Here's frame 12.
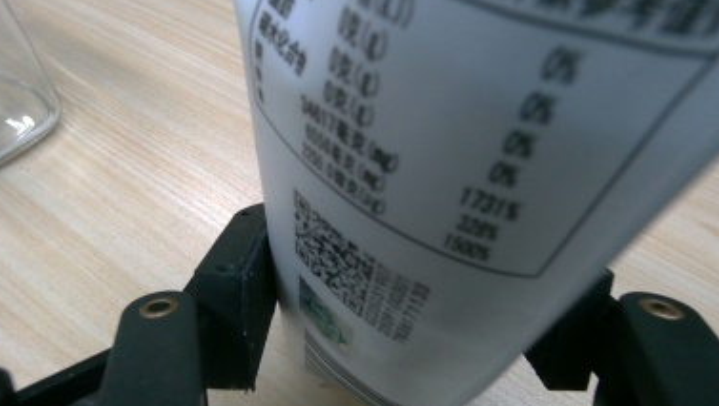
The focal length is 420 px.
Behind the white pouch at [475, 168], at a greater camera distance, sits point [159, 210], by 105 millimeters.
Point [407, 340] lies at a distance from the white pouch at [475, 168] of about 34 millimeters.
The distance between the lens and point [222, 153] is 168 millimeters.
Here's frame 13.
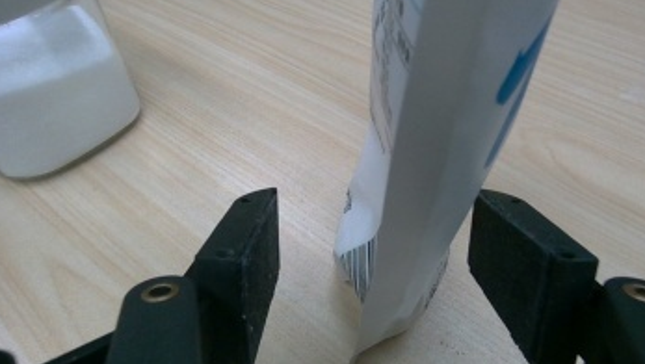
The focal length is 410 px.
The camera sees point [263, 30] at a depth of 266 millimeters.
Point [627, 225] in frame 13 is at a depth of 170 millimeters.
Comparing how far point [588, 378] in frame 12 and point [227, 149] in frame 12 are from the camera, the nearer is point [588, 378] in frame 12.
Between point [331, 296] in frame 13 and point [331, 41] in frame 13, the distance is 171 millimeters.
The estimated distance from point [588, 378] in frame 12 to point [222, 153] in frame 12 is 143 millimeters.
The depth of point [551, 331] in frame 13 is 70 millimeters.
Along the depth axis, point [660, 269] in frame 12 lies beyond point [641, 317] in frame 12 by 91 millimeters.
